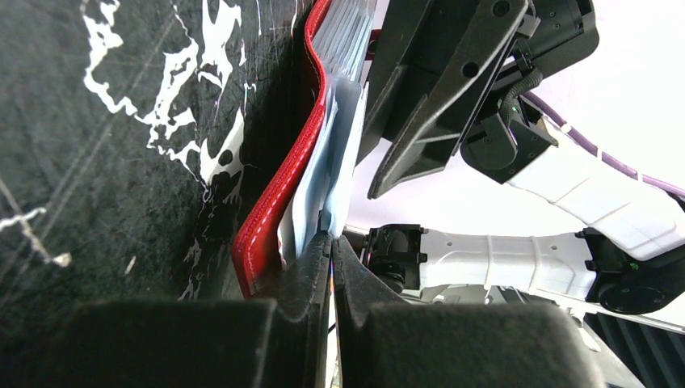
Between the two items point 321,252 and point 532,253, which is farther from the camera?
point 532,253

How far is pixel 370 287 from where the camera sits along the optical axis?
8.6 cm

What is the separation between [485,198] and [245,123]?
71.2 centimetres

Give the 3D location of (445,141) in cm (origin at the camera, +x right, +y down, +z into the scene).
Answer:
(6.8, -3.4, 21.6)

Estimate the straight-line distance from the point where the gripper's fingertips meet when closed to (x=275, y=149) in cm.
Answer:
4.7

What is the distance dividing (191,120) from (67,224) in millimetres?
35

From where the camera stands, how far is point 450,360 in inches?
1.20

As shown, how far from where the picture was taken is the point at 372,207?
0.81 meters

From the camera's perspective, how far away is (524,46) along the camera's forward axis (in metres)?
0.25

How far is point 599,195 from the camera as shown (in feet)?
1.07

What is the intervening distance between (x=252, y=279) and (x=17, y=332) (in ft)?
0.18

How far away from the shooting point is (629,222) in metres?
0.34

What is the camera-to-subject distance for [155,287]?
0.08 meters

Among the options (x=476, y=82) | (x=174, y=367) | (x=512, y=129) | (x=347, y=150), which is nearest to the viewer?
(x=174, y=367)

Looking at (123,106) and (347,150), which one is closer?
(123,106)

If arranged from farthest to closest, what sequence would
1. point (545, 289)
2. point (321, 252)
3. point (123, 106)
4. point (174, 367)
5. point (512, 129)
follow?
1. point (545, 289)
2. point (512, 129)
3. point (321, 252)
4. point (123, 106)
5. point (174, 367)

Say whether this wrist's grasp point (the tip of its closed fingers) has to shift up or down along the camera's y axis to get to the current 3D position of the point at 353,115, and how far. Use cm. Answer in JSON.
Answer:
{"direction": "up", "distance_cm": 5.1}

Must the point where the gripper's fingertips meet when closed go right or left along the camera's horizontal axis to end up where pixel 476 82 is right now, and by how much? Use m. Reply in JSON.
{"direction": "right", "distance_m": 0.078}

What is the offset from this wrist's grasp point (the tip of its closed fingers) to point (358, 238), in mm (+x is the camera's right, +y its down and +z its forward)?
(35, 43, 373)

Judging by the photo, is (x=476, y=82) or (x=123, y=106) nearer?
(x=123, y=106)

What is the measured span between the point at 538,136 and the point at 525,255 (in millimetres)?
191

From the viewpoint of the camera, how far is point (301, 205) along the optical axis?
11.6 centimetres

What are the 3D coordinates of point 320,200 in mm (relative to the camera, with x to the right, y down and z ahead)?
(-6, 1, 136)

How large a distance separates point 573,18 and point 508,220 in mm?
593

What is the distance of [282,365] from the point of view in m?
0.04

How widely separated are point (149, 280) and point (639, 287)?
47.5 cm

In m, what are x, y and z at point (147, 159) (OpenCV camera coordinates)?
(-0.035, -0.007, 0.065)
